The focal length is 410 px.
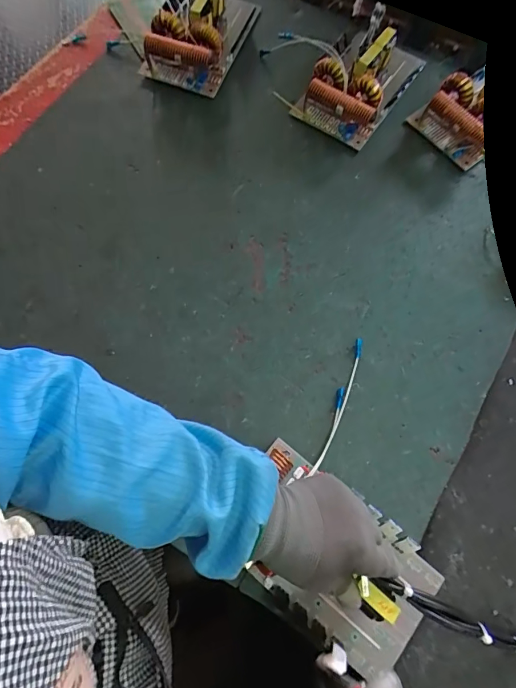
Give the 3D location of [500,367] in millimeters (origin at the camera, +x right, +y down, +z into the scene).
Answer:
(309, 29, 517)

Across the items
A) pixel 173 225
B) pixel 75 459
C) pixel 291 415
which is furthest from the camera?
pixel 173 225

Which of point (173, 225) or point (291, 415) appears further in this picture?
point (173, 225)

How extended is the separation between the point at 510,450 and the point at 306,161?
1.510 ft

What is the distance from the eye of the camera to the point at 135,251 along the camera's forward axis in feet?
1.712

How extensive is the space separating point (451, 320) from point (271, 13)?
57.8 centimetres

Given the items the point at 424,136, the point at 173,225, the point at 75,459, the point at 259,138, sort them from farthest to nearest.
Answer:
the point at 424,136, the point at 259,138, the point at 173,225, the point at 75,459

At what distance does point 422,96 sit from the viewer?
0.658 metres

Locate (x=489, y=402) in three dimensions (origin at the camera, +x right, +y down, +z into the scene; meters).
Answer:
(0.285, 0.072, 0.500)

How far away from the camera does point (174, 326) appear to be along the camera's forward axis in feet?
1.616

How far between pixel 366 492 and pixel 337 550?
14.4 cm

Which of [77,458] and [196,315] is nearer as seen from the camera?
[77,458]

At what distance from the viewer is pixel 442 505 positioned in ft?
1.482

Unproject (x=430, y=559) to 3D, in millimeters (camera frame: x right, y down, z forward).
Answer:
(184, 230, 434)

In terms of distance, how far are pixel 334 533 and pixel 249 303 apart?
28.6cm

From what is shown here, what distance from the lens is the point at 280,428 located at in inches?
18.23

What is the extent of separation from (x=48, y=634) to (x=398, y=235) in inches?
21.81

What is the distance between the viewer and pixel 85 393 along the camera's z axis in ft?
0.904

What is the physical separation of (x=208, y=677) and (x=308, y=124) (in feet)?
4.091

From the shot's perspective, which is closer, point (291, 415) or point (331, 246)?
point (291, 415)

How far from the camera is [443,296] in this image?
0.541 m

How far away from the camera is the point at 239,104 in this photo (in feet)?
1.938

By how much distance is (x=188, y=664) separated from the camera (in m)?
1.024
